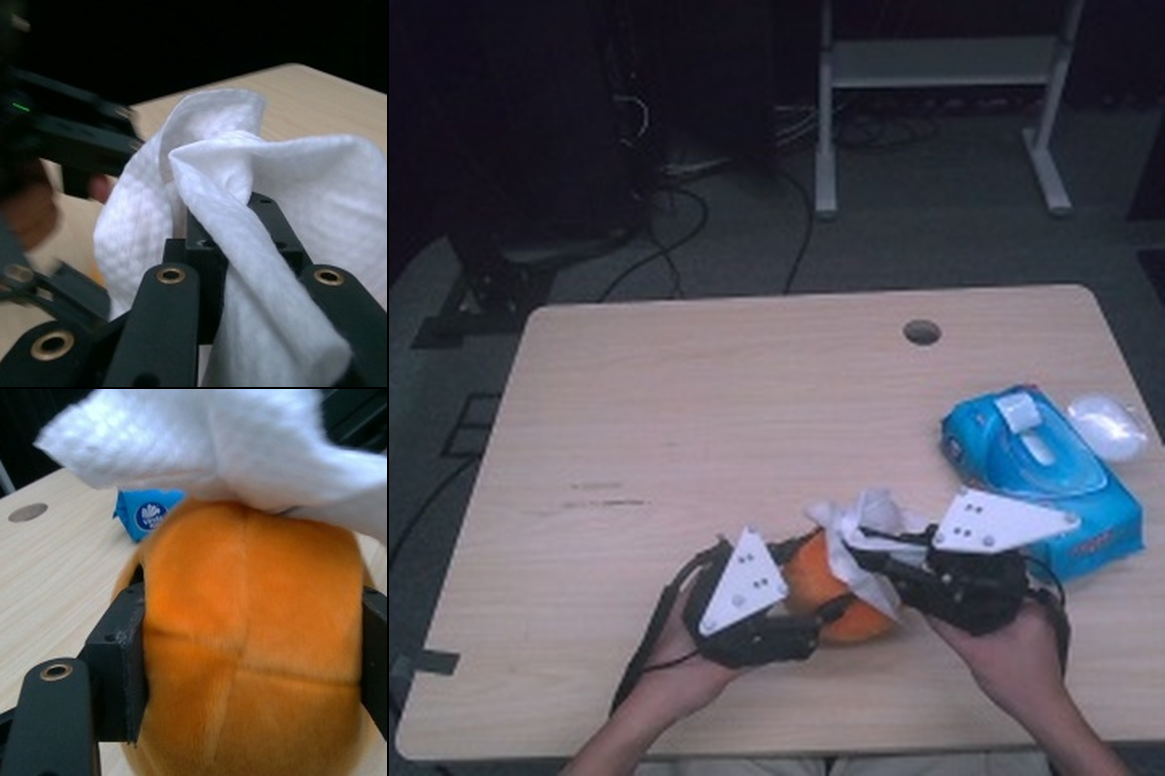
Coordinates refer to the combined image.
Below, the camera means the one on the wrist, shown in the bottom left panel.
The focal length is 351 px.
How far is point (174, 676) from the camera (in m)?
0.077
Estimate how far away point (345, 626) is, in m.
0.082
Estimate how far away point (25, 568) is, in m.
0.349
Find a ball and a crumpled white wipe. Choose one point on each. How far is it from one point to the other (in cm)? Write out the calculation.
Ball: at (249, 631), depth ≈ 7.6 cm
Crumpled white wipe: at (237, 444), depth ≈ 8.0 cm
Gap in the image plane ≈ 4.2 cm
Depth gap = 8.0 − 7.6 = 0.4 cm
Straight-line distance = √(gap in the image plane² + depth gap²) = √(4.2² + 0.4²) = 4.2 cm
